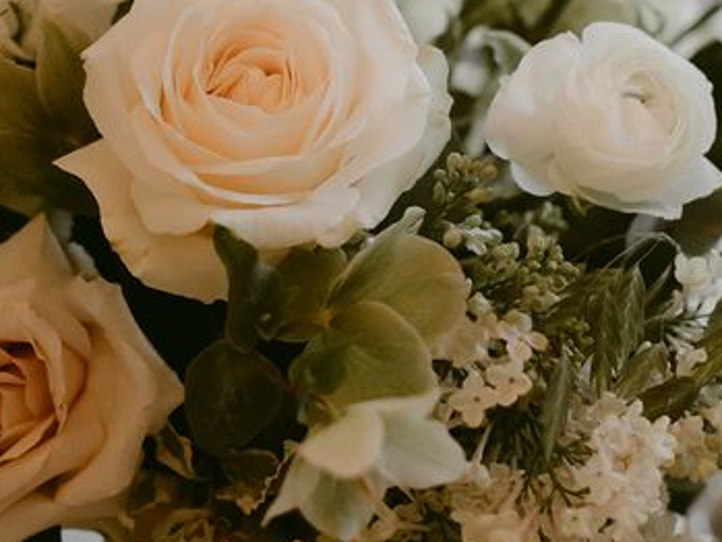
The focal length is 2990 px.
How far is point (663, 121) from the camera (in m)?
0.74
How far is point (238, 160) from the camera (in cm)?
71.8
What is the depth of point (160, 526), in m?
0.78
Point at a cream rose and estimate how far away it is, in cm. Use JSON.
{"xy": [253, 104], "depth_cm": 72.2}
